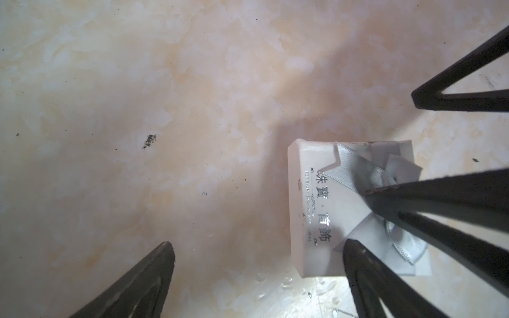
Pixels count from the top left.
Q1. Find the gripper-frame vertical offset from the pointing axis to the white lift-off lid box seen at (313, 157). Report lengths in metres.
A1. 0.036 metres up

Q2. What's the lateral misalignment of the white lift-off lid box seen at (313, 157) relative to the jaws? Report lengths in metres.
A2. 0.035 metres to the right

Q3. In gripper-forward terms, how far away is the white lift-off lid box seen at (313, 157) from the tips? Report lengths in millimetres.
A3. 33 millimetres

